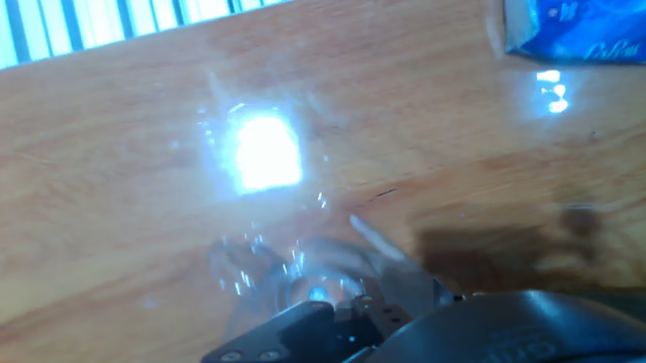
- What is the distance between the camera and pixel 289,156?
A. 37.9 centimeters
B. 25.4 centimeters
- A
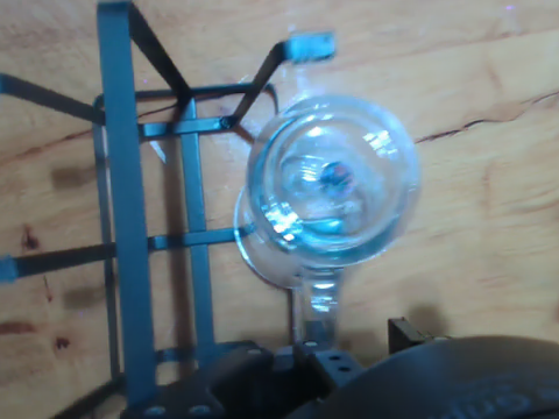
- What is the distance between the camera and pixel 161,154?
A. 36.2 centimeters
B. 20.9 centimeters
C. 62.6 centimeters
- A
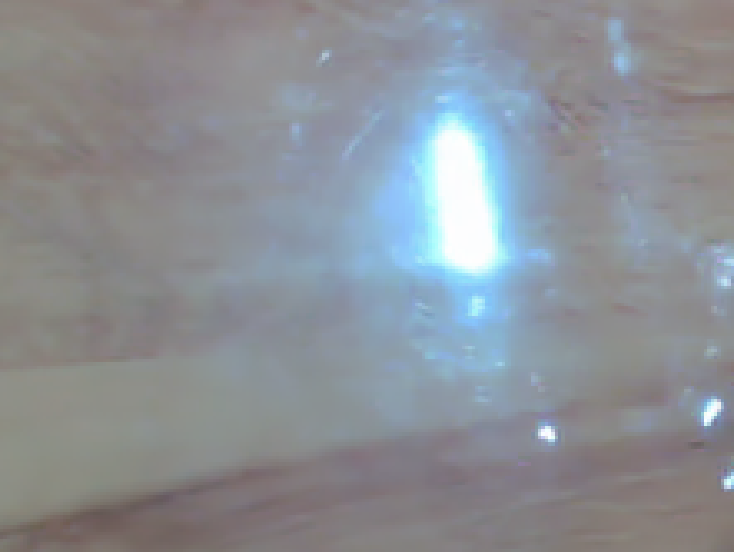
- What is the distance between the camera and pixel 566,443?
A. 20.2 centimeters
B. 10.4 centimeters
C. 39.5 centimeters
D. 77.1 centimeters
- C
